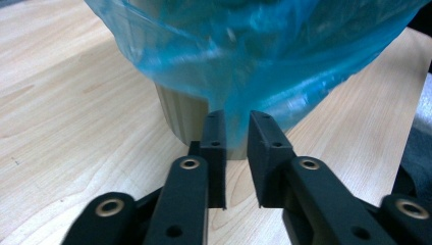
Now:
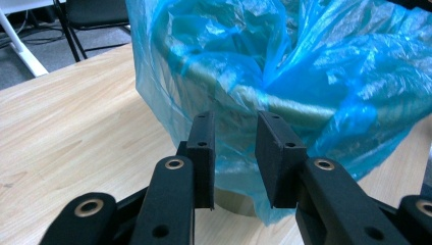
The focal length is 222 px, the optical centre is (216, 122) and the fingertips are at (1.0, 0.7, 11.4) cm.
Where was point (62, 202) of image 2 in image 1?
[12, 150]
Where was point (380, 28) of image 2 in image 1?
out of view
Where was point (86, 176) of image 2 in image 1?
[39, 122]
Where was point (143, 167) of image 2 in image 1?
[107, 113]
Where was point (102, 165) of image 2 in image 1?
[59, 111]
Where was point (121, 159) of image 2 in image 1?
[82, 104]
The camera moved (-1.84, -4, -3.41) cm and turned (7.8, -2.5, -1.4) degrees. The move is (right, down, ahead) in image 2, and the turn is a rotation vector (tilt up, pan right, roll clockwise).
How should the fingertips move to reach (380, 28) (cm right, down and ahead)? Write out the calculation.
Match in image 1: out of view, so can't triangulate
Estimated depth ≈ 19.9 cm
Right of the camera ≈ 14.9 cm
Down from the camera ≈ -8.6 cm
From the fingertips = (right, down, depth) - fingertips = (14.9, -8.6, 19.9) - (1.0, 0.7, 11.4) = (13.9, -9.3, 8.5) cm
Between the fingers? no
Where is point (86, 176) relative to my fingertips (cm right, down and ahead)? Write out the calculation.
Match in image 1: (39, 122)
Lens distortion: small
Without the rotation = (39, 122) rotated by (-7.8, 2.5, 1.4) degrees = (53, 148)
Shift in x = 53 - 86 = -33 px
Pixels from centre = 53 - 216 = -163 px
Depth = (focal length × move right - pixels from centre × move ahead) / shift = (222 × (-1.84) - (-163) × (-3.41)) / (-33) = (-408.48 - 555.83) / (-33) = -964.31 / (-33) = 29.2 cm
Right of the camera ≈ -17.3 cm
Down from the camera ≈ 7.1 cm
From the fingertips = (right, down, depth) - fingertips = (-17.3, 7.1, 29.2) - (1.0, 0.7, 11.4) = (-18.3, 6.4, 17.8) cm
Between the fingers? no
